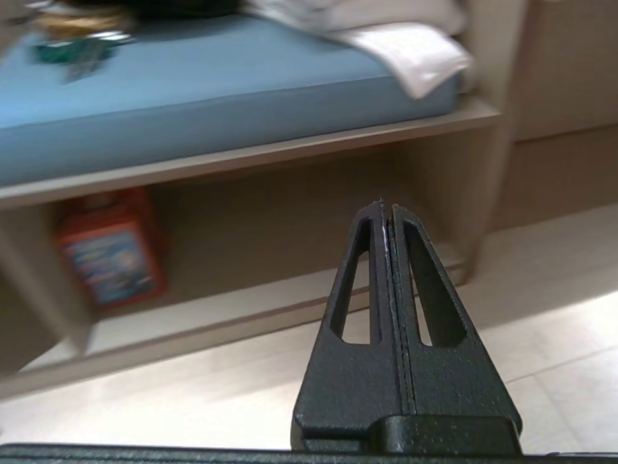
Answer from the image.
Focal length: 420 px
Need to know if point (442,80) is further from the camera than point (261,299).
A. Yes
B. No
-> B.
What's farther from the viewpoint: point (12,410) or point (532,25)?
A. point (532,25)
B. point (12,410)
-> B.
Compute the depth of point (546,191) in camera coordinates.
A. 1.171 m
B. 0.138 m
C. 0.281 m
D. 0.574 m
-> A.
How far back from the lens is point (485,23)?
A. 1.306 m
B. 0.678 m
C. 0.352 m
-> B.
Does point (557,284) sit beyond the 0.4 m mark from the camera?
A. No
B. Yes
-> B.
